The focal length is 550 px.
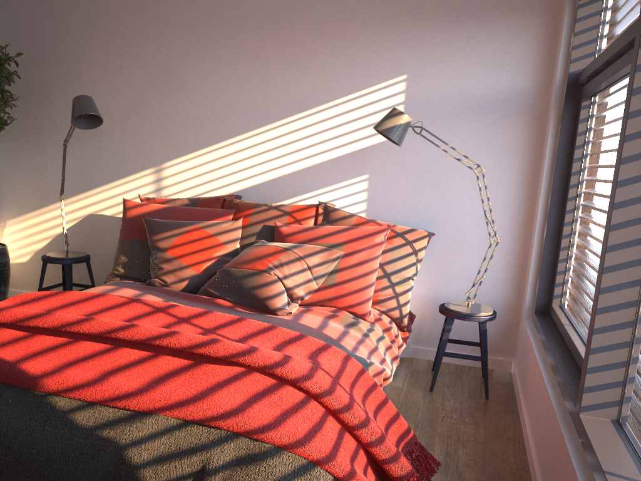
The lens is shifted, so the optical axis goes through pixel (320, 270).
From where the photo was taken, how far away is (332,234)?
128 inches

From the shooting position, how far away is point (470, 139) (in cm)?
351

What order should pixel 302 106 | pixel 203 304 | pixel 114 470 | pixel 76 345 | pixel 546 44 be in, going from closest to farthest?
pixel 114 470
pixel 76 345
pixel 203 304
pixel 546 44
pixel 302 106

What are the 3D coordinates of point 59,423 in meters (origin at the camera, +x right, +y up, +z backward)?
(-0.87, -0.51, -1.85)

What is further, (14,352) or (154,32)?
(154,32)

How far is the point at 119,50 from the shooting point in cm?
403

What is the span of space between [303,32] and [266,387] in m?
2.65

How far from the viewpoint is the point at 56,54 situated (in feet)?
13.7

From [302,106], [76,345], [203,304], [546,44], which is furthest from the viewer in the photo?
[302,106]

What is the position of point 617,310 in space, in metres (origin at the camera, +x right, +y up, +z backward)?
(0.99, -0.13, -1.85)

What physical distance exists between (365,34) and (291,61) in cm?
52

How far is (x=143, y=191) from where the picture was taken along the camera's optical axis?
4.18 meters

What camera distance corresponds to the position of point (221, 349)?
1.96 meters

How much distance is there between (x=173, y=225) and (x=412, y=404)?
5.78 feet

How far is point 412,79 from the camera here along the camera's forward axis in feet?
11.6

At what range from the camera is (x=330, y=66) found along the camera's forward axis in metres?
3.66

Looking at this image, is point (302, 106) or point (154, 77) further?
point (154, 77)

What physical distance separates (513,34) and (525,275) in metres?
1.48

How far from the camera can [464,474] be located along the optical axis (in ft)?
7.88

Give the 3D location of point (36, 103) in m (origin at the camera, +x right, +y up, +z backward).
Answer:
(-2.20, 1.30, -4.29)

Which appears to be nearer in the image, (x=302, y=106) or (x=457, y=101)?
(x=457, y=101)

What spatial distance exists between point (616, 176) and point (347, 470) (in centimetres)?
127

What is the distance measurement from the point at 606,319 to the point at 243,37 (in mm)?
2988
